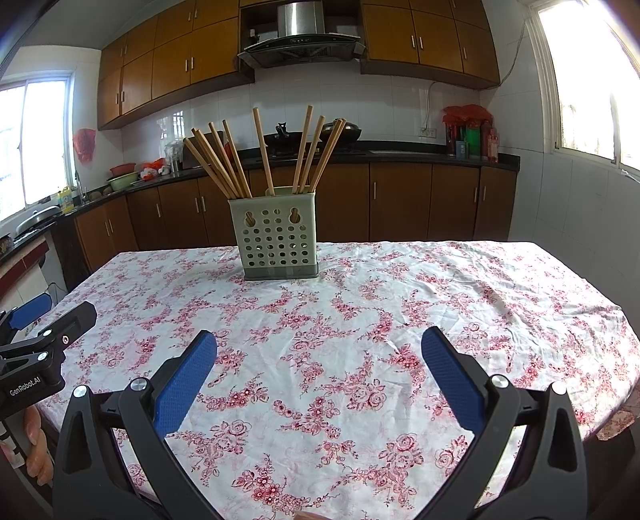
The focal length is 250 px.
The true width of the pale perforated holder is 12.7 centimeters.
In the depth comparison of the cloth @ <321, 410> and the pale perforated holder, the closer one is the cloth.
